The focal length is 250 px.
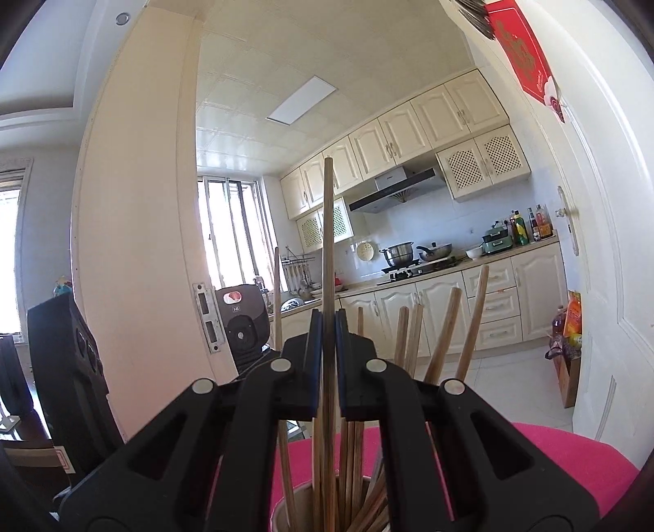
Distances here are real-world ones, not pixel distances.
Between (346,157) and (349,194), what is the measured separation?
0.394 metres

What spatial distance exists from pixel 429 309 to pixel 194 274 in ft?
6.187

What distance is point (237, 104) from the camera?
1.634m

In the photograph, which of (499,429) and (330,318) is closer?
(499,429)

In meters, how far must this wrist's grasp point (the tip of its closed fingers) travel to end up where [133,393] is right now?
0.425

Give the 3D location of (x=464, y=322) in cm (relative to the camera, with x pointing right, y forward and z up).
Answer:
(107.8, 173.9, -55.2)

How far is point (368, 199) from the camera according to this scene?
2360 millimetres

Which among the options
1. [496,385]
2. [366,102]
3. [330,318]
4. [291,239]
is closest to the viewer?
[330,318]

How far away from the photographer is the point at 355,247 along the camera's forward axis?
2.939 meters

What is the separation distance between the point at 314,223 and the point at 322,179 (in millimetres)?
545

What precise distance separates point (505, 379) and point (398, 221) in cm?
182.9

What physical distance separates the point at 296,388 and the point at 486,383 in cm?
181.3

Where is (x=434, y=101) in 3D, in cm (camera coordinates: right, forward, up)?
(94.8, 182.1, 135.3)

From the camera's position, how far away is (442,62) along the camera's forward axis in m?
1.481

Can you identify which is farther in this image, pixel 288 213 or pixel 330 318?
pixel 288 213

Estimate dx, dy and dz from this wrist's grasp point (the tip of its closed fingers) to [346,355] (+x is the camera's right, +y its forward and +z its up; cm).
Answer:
(0.5, -4.2, -0.1)

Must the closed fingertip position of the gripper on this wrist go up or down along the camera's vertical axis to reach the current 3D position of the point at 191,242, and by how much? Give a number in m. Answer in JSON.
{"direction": "up", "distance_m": 0.059}

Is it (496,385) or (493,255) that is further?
(493,255)

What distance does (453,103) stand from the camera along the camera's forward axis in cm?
171.8

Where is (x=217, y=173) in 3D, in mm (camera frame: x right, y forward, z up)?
(-1271, 2604, 905)

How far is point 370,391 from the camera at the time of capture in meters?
0.072

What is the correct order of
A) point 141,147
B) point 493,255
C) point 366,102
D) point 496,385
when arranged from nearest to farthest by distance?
1. point 141,147
2. point 496,385
3. point 493,255
4. point 366,102

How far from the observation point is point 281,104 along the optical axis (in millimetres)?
1785

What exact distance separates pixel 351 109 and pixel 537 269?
2.052 meters

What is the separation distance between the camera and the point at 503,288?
1.530 meters

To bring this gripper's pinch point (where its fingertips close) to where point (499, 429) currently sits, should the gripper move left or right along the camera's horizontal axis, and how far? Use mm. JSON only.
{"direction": "right", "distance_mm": 46}

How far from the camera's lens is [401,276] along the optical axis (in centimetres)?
230.9
